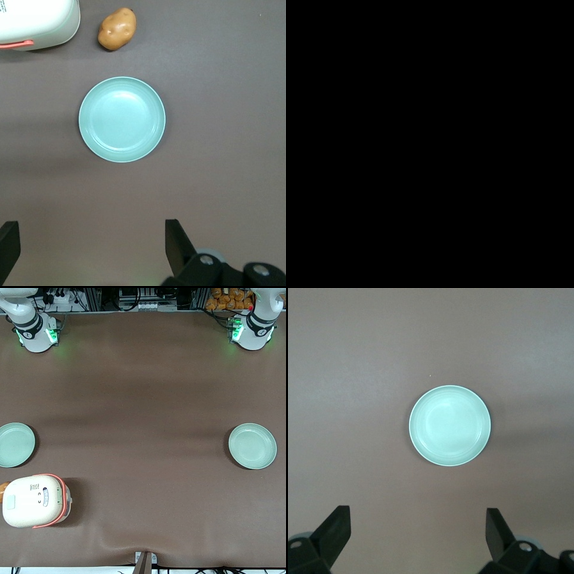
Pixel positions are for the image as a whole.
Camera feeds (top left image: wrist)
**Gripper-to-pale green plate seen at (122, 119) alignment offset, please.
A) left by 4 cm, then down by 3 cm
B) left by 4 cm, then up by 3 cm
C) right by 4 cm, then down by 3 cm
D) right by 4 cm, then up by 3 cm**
D

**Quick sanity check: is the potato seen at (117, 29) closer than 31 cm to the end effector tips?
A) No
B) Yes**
A

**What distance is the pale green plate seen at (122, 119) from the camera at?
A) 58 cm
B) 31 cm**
A

